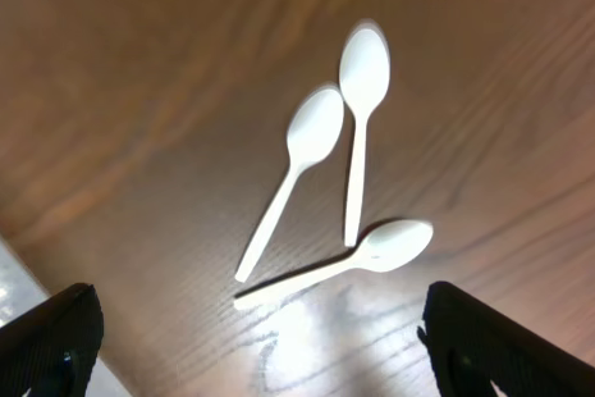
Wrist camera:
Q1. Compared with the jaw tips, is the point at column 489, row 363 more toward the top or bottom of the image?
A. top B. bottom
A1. B

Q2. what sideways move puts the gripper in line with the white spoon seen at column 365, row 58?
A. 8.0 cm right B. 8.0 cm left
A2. A

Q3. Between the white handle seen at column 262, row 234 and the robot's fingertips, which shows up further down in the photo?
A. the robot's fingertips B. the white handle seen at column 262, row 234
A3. A

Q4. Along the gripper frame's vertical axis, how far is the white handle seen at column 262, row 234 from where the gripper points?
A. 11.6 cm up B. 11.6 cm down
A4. B

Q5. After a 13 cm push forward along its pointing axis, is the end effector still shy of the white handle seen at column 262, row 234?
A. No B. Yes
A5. B

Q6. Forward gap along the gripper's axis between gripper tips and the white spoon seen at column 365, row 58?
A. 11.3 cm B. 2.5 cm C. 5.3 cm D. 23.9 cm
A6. D

